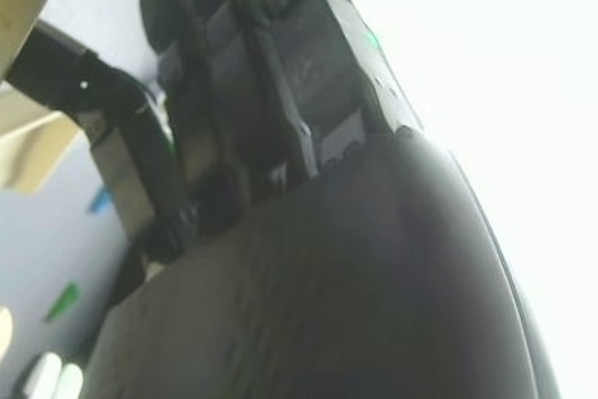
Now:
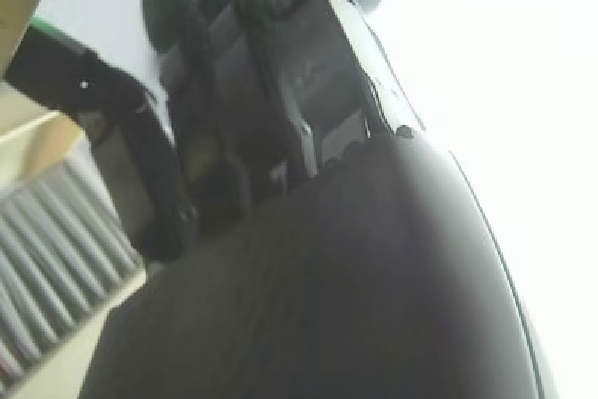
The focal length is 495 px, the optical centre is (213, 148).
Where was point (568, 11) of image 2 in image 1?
[496, 64]
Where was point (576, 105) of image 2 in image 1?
[508, 145]
